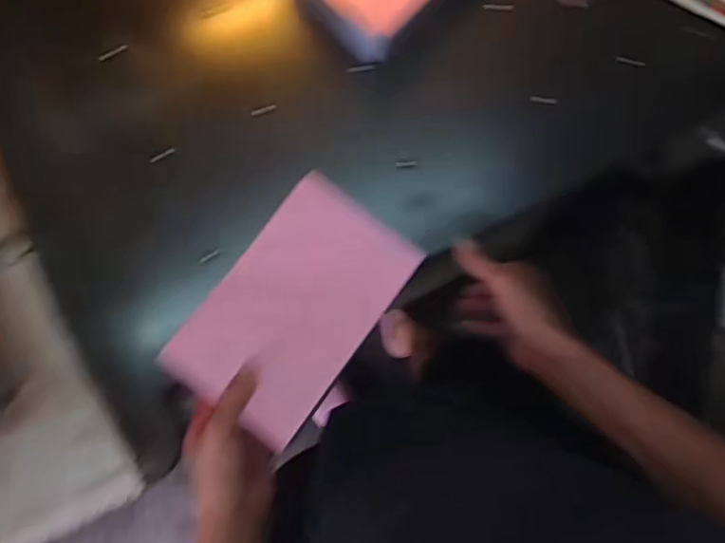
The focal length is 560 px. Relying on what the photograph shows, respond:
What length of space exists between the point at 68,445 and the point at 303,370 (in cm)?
25.8

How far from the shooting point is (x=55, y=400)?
55.1 cm

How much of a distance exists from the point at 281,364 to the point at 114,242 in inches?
9.56

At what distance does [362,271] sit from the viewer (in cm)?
52.3

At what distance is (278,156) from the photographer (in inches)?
26.56

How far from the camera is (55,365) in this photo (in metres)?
0.56

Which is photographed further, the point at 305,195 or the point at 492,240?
the point at 492,240

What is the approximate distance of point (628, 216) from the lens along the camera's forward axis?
160.1cm

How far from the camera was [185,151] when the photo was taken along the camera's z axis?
2.053 ft

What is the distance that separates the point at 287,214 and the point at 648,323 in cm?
143.0

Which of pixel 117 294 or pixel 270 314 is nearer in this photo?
pixel 270 314

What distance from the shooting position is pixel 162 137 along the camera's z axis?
24.12 inches

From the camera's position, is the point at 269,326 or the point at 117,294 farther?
the point at 117,294

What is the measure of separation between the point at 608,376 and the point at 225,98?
49.2cm

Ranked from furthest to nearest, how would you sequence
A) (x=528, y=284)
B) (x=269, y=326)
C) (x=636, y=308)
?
(x=636, y=308), (x=528, y=284), (x=269, y=326)

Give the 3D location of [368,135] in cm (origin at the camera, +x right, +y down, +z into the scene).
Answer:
(0.7, -16.1, 65.9)

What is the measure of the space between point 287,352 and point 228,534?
6.01 inches

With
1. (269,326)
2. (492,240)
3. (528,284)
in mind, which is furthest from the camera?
(492,240)

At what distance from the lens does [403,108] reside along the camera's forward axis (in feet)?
2.11

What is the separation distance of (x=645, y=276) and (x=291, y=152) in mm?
1311

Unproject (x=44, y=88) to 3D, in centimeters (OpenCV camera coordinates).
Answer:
(-30.9, -17.7, 54.2)

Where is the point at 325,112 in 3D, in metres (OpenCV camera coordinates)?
(-0.044, -0.190, 0.666)

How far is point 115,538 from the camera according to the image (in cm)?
138.5
